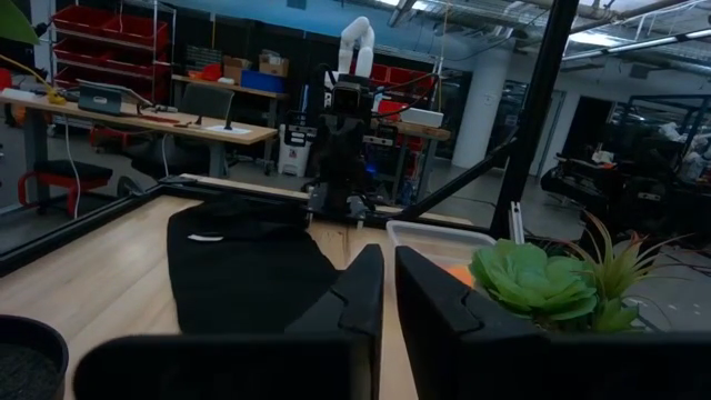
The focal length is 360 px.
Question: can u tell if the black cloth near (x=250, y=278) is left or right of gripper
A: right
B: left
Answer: B

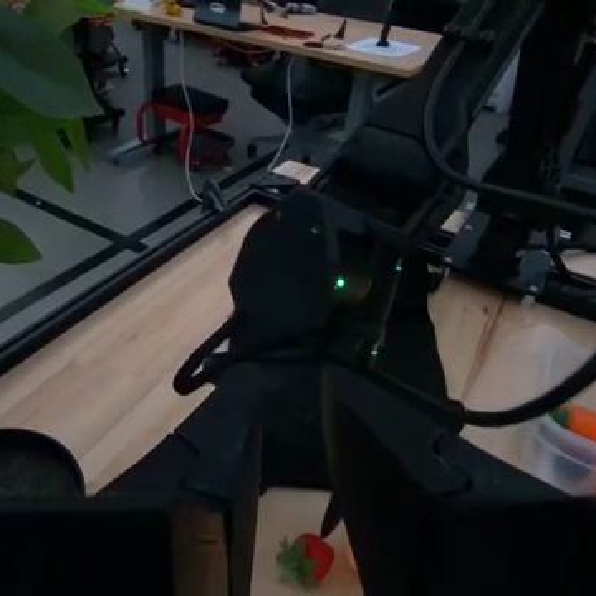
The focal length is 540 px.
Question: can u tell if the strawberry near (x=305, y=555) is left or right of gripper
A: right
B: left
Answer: A

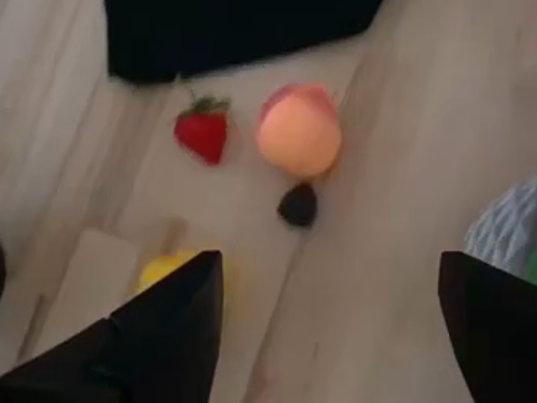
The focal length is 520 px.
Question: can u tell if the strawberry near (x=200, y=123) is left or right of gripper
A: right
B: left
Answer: B

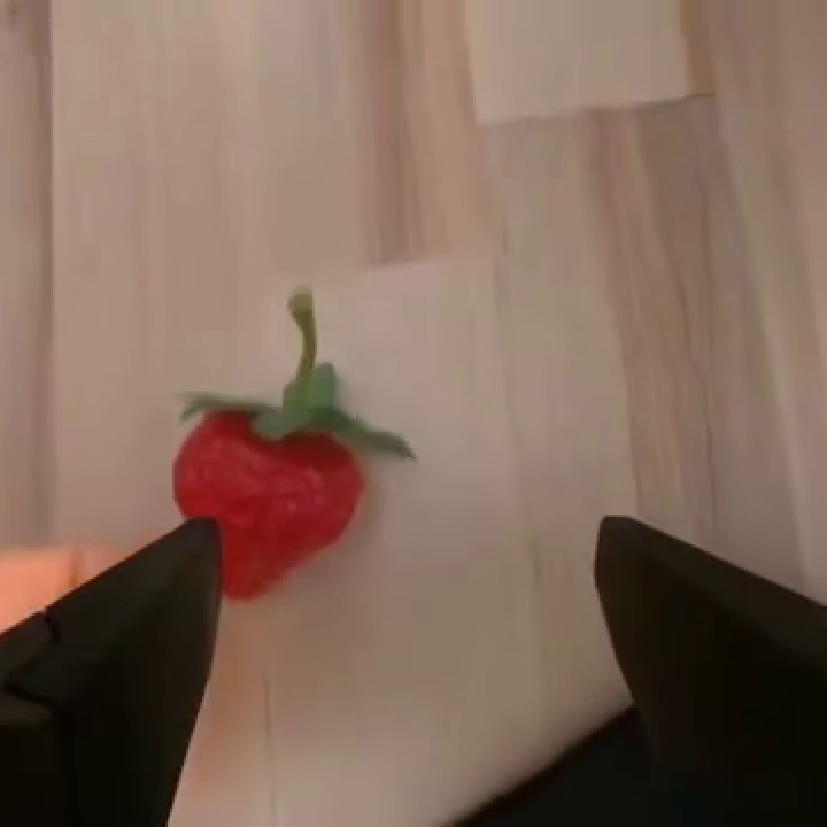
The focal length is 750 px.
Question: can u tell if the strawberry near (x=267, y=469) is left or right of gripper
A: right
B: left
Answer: B

